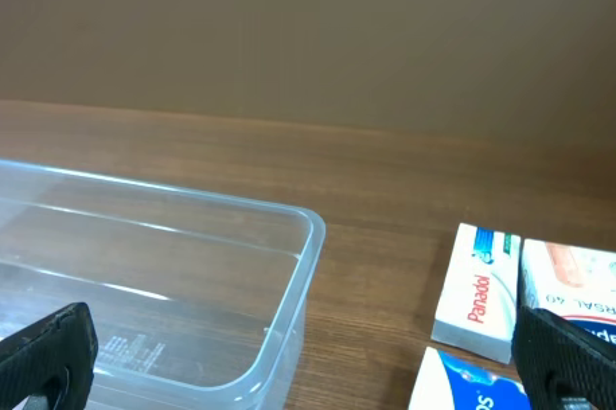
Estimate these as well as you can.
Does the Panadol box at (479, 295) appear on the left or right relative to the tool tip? right
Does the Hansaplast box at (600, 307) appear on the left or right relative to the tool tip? right
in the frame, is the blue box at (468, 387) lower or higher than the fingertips lower
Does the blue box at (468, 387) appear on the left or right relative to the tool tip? right
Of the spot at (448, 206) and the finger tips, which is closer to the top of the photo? the spot at (448, 206)
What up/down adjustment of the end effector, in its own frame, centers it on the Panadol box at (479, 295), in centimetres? 13.8 centimetres down
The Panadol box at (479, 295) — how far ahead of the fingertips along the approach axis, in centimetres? 17.0 centimetres
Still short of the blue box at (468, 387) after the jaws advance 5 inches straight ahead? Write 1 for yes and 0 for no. 0
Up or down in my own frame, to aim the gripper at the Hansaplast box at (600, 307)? down
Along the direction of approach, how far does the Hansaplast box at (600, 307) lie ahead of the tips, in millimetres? 148 millimetres
